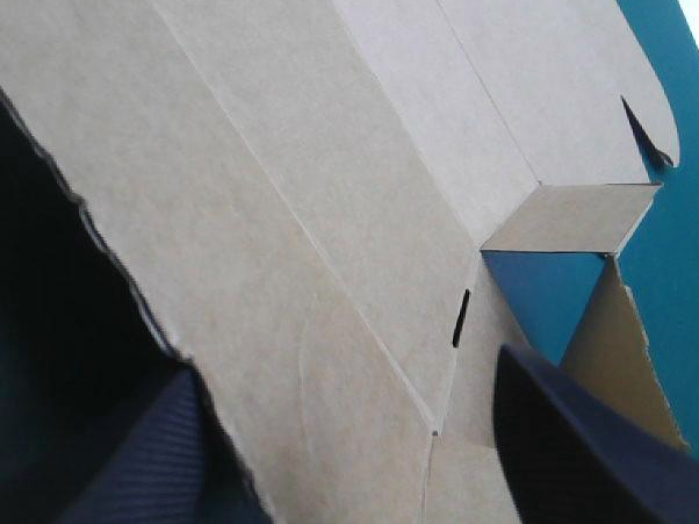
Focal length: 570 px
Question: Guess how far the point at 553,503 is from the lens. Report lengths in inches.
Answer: Its depth is about 3.7 in.

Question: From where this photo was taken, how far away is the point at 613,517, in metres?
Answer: 0.073 m from the camera.

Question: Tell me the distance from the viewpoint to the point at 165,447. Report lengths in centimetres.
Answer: It's roughly 9.4 cm from the lens.

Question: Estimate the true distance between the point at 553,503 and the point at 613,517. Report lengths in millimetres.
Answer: 21 mm

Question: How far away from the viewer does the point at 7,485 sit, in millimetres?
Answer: Depth: 73 mm.

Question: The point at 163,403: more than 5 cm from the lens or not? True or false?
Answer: true

